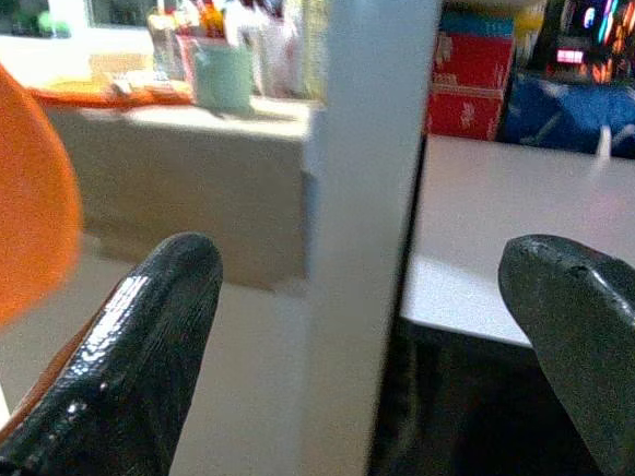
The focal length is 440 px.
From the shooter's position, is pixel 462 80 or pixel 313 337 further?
pixel 462 80

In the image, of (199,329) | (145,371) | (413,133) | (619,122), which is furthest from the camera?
(619,122)

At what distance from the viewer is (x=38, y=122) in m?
0.26

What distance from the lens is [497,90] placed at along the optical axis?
0.89 meters

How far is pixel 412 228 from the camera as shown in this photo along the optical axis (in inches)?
18.06

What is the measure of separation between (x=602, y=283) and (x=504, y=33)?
0.96 meters

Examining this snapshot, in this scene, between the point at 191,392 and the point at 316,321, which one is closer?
the point at 191,392

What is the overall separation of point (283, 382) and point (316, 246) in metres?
0.21

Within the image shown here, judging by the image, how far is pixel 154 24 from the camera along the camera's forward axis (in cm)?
89.5

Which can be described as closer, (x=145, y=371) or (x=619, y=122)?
(x=145, y=371)

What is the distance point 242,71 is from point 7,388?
0.64 meters

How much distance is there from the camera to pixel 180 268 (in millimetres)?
80

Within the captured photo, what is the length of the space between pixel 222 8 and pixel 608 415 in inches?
36.45

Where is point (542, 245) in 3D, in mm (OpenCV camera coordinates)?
(45, 1, 87)

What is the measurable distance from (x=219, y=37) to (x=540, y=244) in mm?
893

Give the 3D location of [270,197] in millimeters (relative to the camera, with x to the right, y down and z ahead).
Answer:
(-50, -44, 474)

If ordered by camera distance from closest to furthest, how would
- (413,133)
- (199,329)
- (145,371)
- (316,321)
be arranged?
(145,371)
(199,329)
(413,133)
(316,321)

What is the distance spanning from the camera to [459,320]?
1.002 ft

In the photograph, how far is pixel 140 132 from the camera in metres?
0.48

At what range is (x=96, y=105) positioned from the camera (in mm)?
506

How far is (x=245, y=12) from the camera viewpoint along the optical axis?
0.74m

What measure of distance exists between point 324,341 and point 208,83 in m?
0.35

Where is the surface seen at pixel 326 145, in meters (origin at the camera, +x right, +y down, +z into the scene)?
(0.009, -0.091, 0.437)
